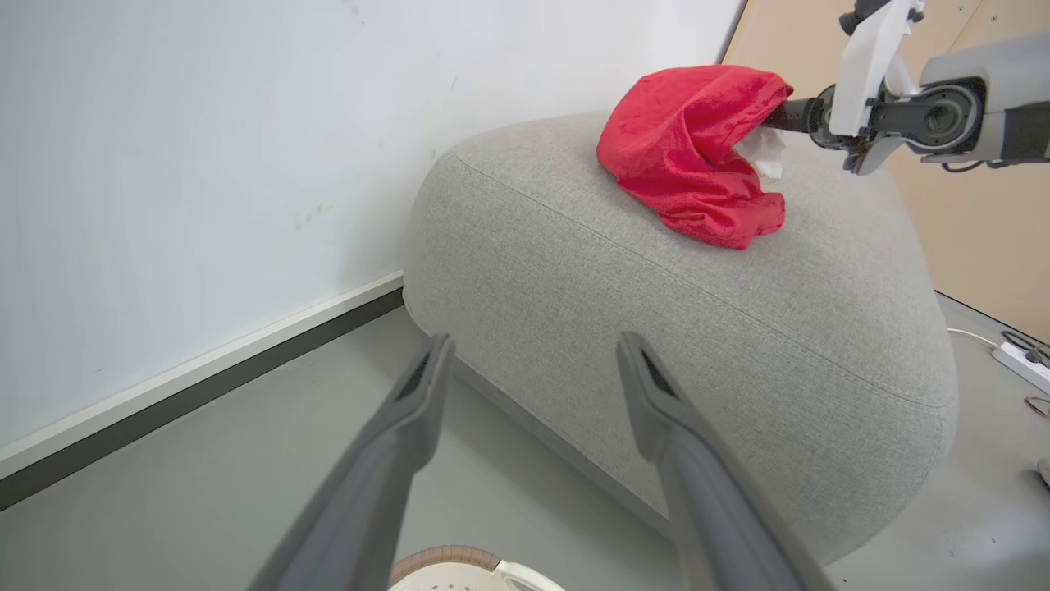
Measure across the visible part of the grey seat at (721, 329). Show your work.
Physical size ≈ 52.7 cm
Endpoints: (407, 243), (957, 394)
Size in the image = √((957 − 407)² + (394 − 243)²) = 570 px
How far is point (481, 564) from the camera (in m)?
0.29
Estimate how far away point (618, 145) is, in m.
0.37
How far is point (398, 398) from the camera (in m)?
0.08
